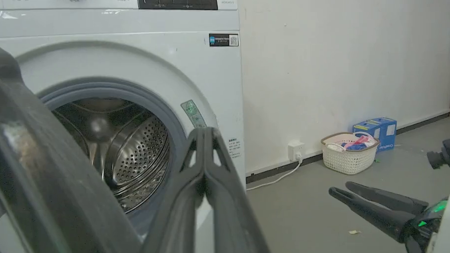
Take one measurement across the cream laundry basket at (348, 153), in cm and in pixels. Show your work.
Physical span ≈ 28.7 cm
Opposite edges: (323, 154), (376, 152)
Span in pixels = √((376 − 323)² + (154 − 152)²) = 53 px
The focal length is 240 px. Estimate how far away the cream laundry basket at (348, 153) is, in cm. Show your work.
Distance from the camera = focal length × physical span / span in pixels = 240 × 28.7 / 53 = 130.0 cm
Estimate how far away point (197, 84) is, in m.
0.48
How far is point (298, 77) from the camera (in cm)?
128.5
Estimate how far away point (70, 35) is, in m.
0.37
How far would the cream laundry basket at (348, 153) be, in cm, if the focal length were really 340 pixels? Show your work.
Distance from the camera = focal length × physical span / span in pixels = 340 × 28.7 / 53 = 184.1 cm
